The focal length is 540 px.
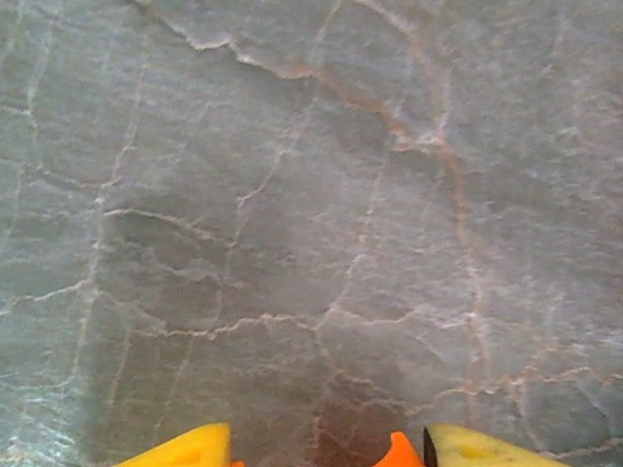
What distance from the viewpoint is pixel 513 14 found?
0.108m

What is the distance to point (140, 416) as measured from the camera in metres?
0.096

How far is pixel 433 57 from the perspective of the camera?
10.5 cm

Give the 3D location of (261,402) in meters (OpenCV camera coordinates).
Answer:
(-0.009, 0.031, 0.100)

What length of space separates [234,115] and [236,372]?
0.046 m

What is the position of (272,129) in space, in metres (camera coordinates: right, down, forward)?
(-0.007, -0.019, 0.100)

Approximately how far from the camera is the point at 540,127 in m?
0.110

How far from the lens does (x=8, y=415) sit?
9.2 cm

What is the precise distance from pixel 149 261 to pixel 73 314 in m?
0.015

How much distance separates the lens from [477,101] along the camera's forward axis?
4.21 inches

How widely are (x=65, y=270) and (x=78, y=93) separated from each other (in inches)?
1.18

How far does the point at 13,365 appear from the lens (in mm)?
92

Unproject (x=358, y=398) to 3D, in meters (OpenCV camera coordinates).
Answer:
(0.009, 0.032, 0.103)

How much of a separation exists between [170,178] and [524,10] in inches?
3.04

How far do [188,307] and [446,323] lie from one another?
0.163ft

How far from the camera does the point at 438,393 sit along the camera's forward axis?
0.106m

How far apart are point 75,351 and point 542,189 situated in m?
0.094

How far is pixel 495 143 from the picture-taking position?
10.8 cm
